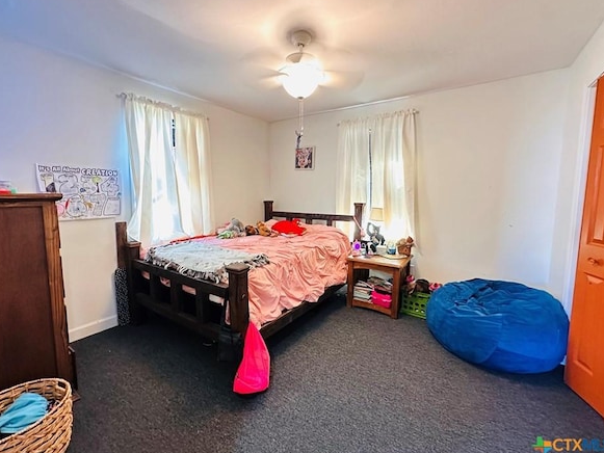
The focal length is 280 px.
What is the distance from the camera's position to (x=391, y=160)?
11.3 ft

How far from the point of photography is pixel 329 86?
2.98m

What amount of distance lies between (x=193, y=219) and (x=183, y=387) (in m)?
1.85

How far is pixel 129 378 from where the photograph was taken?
1.99 metres

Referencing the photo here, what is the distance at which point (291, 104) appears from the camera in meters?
3.56

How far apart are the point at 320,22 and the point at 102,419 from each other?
9.13ft

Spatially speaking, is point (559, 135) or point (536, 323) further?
point (559, 135)

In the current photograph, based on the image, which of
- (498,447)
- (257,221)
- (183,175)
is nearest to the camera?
(498,447)

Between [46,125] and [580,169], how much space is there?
4053 millimetres

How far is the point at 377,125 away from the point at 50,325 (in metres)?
3.56

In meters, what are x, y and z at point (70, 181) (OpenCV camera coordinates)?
(-1.96, -0.38, 2.31)

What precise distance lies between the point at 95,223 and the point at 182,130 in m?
1.31

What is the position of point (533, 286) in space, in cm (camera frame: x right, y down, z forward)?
(229, 59, 288)

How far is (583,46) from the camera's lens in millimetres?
2172

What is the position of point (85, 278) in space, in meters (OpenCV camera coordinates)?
(-1.95, 0.47, 2.49)

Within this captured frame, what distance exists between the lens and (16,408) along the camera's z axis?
1373mm

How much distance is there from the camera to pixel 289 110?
3.84 metres

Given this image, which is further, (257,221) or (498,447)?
(257,221)

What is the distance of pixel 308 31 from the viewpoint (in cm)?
190

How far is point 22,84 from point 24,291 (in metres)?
1.62

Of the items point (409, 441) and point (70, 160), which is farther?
point (70, 160)

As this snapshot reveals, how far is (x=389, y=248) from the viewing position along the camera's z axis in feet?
11.0

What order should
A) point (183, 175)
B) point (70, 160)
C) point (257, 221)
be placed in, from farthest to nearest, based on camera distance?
point (257, 221)
point (183, 175)
point (70, 160)
